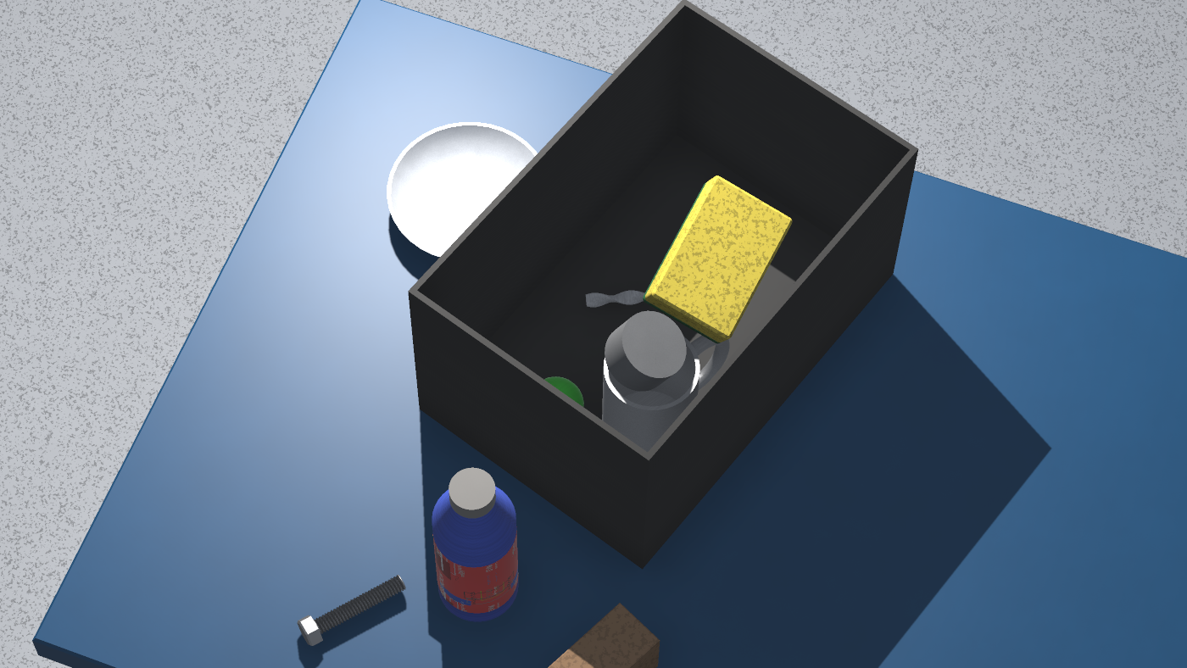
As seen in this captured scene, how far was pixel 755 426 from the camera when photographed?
79.09 inches

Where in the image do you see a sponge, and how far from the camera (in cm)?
[717,259], 193.9 cm

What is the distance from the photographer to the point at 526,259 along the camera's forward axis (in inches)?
79.69

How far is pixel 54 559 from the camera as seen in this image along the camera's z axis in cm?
290.0

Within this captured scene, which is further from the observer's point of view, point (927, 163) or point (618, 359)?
point (927, 163)

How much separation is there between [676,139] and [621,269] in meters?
0.120

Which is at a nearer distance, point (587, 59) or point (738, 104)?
point (738, 104)

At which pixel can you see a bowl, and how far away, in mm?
(452, 180), 2119 mm

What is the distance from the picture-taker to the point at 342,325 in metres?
2.063

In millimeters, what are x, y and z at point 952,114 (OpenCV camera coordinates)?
(398, -244, 3168)

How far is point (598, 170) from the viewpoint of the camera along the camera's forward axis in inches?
80.40

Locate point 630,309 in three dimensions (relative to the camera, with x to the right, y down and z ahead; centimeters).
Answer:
(2.7, -1.7, 206.8)

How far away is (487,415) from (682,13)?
315 millimetres

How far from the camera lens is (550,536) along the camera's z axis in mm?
1985

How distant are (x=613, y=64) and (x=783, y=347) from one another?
1292 millimetres

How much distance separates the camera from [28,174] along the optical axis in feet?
10.235

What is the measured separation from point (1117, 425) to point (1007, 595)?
0.158 m

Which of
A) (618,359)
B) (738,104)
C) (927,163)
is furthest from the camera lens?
(927,163)

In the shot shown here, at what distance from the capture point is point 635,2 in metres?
3.236
